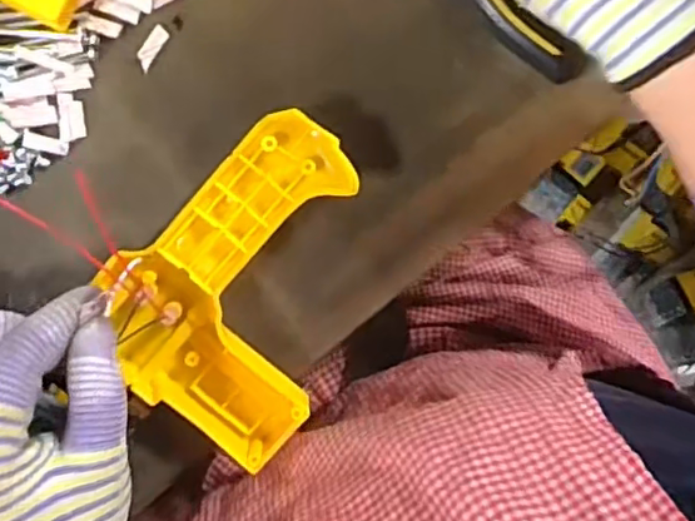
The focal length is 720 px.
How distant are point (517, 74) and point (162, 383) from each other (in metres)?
0.235

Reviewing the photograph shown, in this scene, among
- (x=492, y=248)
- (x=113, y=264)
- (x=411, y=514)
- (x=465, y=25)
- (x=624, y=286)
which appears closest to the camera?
(x=411, y=514)

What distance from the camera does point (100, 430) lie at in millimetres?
289

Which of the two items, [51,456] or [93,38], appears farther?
[93,38]

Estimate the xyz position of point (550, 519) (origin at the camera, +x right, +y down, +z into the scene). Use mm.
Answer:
(67, 85, 237)

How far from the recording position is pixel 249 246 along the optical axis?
0.335 meters

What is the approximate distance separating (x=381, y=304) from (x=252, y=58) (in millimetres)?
141

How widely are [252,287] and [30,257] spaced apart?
4.28 inches

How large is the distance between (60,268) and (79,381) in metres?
0.087

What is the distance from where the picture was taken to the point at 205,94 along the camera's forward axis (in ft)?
1.174

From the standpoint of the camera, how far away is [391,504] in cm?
28.3

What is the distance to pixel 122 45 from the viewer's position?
348mm

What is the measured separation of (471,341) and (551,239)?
0.477ft

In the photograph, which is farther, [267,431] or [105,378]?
[267,431]

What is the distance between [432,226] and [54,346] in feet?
0.623

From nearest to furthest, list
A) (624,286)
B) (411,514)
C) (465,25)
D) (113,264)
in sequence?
(411,514)
(113,264)
(465,25)
(624,286)

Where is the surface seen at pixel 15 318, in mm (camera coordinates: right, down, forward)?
(-133, 23, 288)

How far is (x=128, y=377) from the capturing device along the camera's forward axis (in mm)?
349

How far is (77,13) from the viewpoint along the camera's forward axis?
34.3 cm

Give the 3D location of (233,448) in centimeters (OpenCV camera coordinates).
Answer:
(-5.6, 9.2, 35.2)

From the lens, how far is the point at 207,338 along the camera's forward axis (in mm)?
354

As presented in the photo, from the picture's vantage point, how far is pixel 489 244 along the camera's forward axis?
20.58 inches

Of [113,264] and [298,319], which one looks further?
[298,319]
